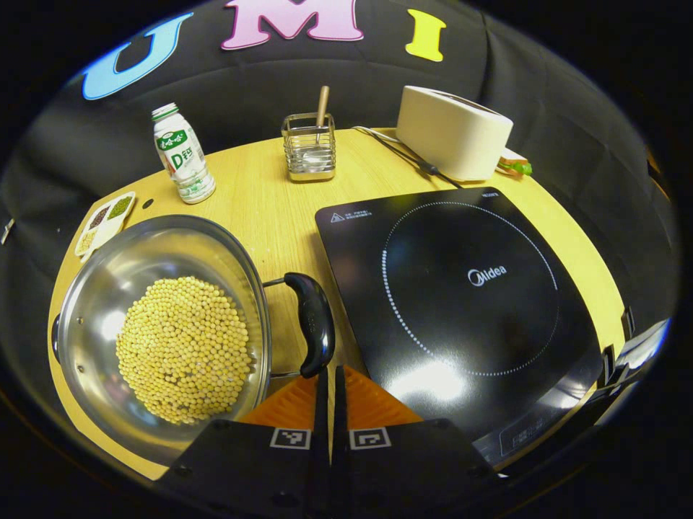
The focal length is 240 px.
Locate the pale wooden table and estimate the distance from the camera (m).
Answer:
(273, 209), 0.310 m

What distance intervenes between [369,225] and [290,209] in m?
0.145

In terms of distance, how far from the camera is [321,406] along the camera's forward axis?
88 mm

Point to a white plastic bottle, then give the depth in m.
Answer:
(182, 153), 0.239 m

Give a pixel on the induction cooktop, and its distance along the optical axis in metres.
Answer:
(461,303), 0.166 metres

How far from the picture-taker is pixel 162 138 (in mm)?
200

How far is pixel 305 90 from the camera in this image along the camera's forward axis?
0.447m

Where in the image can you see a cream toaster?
(452,131)

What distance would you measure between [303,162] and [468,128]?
266 millimetres

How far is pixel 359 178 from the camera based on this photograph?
14.18 inches

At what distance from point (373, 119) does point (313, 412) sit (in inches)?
29.97

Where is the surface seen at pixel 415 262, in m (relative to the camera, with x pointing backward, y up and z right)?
(-0.189, -0.003, 0.058)

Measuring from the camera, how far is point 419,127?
1.169 ft

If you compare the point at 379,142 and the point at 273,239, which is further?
the point at 379,142

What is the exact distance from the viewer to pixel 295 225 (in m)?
0.290

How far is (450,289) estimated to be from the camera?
0.571 feet

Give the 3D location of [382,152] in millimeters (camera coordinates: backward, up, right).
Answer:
(-423, 248, 76)

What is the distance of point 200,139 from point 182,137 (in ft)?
0.985

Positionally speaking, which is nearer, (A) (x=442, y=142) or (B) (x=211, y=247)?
(B) (x=211, y=247)

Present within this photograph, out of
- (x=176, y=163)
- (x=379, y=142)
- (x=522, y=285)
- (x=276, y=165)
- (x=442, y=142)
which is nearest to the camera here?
(x=522, y=285)

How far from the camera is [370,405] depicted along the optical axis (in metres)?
0.088

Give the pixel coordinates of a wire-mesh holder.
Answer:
(309, 146)
